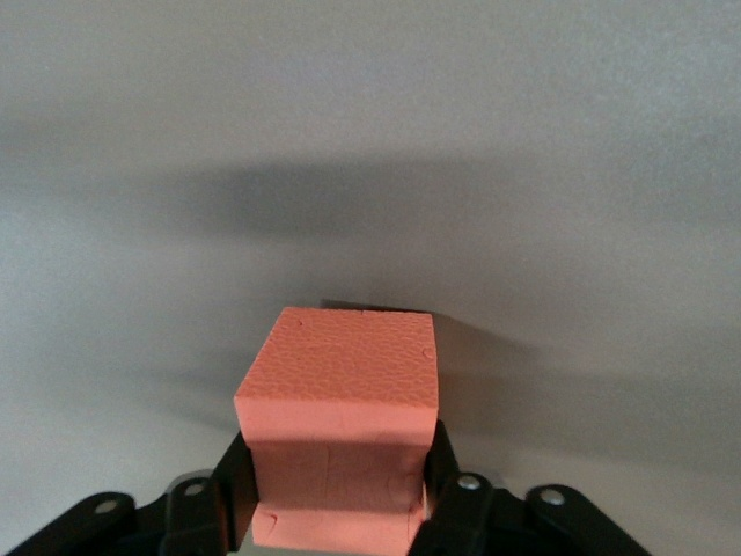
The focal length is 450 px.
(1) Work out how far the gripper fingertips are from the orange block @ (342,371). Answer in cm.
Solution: About 4.0 cm.
